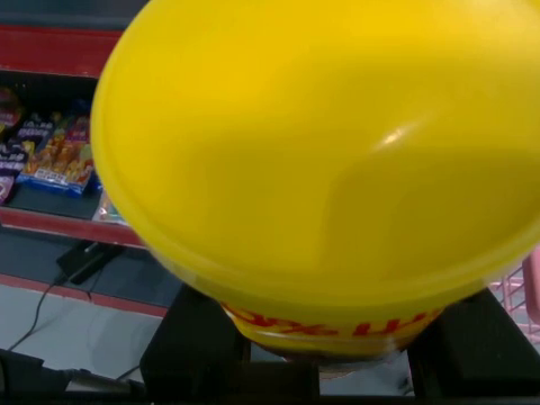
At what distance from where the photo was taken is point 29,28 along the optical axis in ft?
1.143

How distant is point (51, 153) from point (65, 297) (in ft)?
1.788

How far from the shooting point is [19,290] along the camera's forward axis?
1.219 metres

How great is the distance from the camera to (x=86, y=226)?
2.453 feet

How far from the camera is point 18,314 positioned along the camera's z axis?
1186mm

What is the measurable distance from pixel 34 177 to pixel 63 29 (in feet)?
1.777

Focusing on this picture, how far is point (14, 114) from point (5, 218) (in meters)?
0.279

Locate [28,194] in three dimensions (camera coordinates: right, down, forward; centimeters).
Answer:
(-49.9, -1.7, 79.6)

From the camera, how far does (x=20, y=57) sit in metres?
0.365

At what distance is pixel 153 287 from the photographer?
109.3 centimetres

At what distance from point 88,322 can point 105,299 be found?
0.109 m

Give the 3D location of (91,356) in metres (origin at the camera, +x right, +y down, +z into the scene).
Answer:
(-0.518, 0.448, 1.108)

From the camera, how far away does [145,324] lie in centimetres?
112.0

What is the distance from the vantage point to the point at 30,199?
0.788 meters

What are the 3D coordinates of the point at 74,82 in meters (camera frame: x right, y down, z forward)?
(-0.437, -0.270, 0.857)

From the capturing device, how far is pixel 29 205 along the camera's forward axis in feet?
2.564

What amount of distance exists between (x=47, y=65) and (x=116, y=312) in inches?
37.45

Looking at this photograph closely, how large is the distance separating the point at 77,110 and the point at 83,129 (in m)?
0.064
